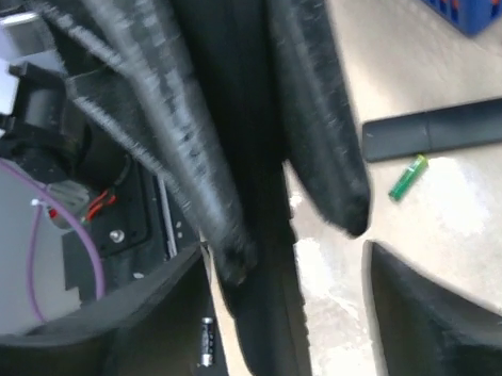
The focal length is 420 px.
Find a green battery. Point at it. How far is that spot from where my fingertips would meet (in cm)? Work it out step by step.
Where the fingertips would meet: pixel (285, 249), depth ≈ 14.9 cm
Green battery: pixel (420, 165), depth ≈ 34.8 cm
Forward = object depth − fingertip depth = 34.8 − 14.9 = 19.9 cm
Right of the fingertips ≈ 11.0 cm
Down from the fingertips ≈ -4.6 cm
Total distance = √(forward² + right² + down²) = √(19.9² + 11.0² + (-4.6)²) = 23.2 cm
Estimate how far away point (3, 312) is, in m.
0.477
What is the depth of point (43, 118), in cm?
34.7
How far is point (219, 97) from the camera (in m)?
0.070
